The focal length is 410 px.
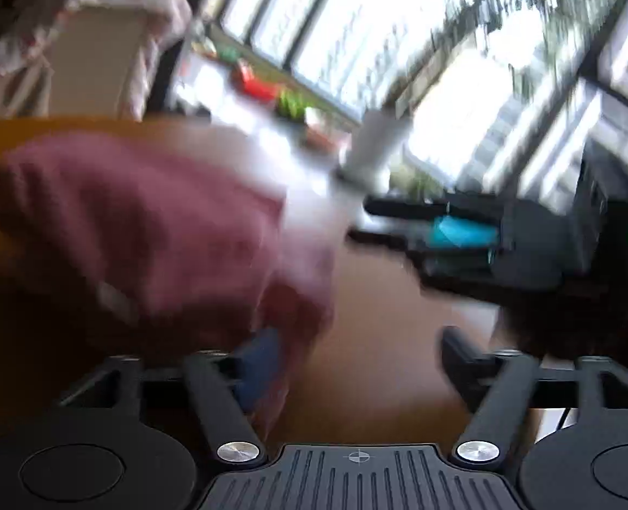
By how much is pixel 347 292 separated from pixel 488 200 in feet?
0.45

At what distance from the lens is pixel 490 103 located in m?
1.91

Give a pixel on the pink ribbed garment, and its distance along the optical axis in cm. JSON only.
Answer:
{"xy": [139, 225], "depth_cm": 15.1}

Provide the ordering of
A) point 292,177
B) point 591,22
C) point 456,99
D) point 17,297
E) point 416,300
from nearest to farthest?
point 17,297 < point 416,300 < point 292,177 < point 591,22 < point 456,99

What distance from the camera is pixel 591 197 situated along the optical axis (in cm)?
19.8

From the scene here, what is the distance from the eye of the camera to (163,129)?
0.43 meters

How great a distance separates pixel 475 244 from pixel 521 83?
2.00 m

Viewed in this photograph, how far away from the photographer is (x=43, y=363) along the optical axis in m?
0.17

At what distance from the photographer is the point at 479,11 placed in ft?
5.57

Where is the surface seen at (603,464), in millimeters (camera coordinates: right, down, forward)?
(45, 35, 47)

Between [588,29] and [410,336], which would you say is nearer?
[410,336]

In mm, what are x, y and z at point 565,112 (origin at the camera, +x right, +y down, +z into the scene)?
(1243, -710, 1662)

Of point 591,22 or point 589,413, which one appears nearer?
point 589,413

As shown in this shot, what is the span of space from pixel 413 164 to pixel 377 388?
2.04 m

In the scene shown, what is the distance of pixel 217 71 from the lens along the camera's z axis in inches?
115.27

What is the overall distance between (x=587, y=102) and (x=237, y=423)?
7.109ft

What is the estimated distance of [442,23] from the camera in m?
1.87

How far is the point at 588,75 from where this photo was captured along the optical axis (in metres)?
1.53
